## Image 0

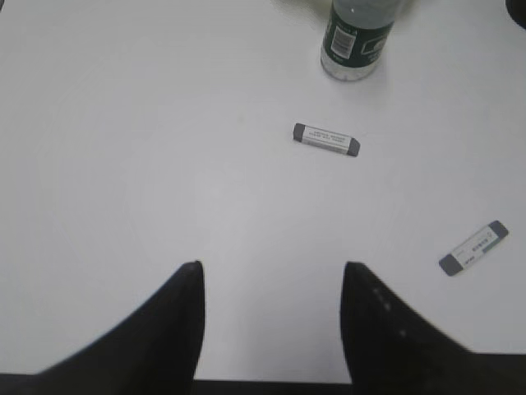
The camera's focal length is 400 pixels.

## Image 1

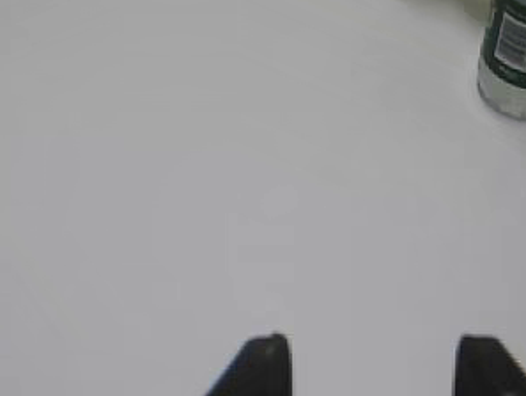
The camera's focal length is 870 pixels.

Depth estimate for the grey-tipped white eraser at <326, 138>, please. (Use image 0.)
Relative to the camera, the grey-tipped white eraser at <326, 138> sits at a depth of 0.385 m.

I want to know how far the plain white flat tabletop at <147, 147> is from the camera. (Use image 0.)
The plain white flat tabletop at <147, 147> is at a depth of 0.388 m.

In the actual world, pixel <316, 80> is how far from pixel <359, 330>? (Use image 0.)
Straight-line distance, pixel <316, 80> to pixel <359, 330>: 0.349 m.

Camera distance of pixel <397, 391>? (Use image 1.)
The z-distance from the camera to pixel <397, 391> is 0.376 m.

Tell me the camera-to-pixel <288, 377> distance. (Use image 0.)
The range from the camera to pixel <288, 377> is 0.313 m.

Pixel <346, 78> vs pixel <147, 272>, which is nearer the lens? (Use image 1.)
Depth-wise, of pixel <346, 78> and pixel <147, 272>, the nearer is pixel <147, 272>.

